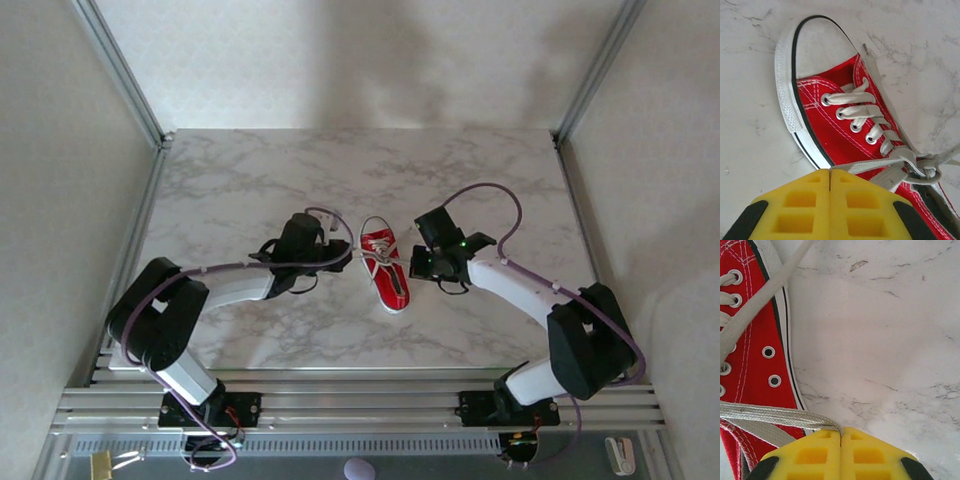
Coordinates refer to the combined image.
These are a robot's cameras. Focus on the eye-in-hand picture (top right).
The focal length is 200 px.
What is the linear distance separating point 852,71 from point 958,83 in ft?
0.983

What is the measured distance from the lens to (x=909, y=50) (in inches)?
12.07

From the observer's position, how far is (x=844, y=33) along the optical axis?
6.69 inches

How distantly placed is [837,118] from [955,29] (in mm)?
429

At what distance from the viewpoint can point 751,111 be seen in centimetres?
14.9

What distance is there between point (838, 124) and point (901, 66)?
0.174 meters

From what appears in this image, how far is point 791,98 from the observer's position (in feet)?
0.465

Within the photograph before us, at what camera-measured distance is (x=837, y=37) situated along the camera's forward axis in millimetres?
158

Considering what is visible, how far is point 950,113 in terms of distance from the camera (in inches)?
13.03

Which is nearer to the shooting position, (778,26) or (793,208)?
(793,208)

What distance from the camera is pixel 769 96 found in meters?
0.160

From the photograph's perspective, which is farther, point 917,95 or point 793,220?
point 917,95

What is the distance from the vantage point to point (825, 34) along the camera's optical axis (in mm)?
152

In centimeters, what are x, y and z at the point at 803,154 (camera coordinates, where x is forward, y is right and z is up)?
(16.6, -3.1, -3.0)

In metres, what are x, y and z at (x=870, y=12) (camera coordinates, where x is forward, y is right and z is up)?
(0.272, 0.042, 0.149)

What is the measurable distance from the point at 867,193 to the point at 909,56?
0.276 m

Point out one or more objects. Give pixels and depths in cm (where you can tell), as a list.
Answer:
- small knot (922, 170): 13.2 cm
- white laces (861, 112)

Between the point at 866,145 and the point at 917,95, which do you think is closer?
the point at 866,145
